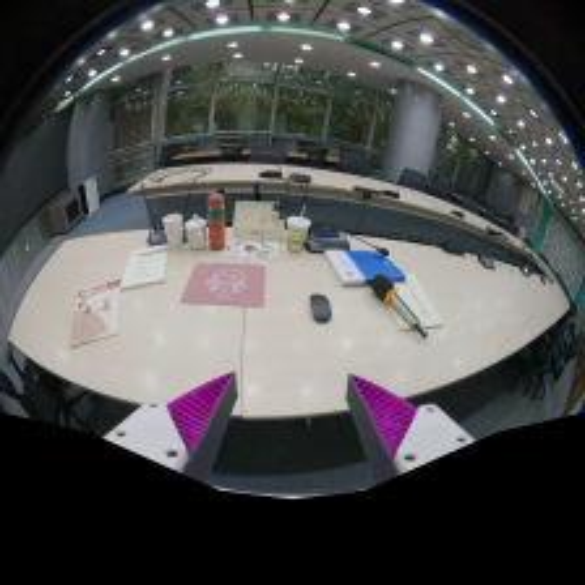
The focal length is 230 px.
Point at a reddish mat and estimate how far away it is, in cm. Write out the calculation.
Position in the image: (223, 283)
Edge pixels: (186, 285), (265, 285)
Apparent span = 265 - 186 = 79 px
Actual span ≈ 25.9 cm
Distance = focal length * actual span / apparent span = 230 * 25.9 / 79 = 75.4 cm
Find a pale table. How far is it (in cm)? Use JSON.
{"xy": [262, 353], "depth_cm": 54.0}
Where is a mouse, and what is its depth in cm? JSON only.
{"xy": [322, 309], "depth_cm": 65.2}
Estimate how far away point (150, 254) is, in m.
0.774
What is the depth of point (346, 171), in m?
3.166
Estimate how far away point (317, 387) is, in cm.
48.5
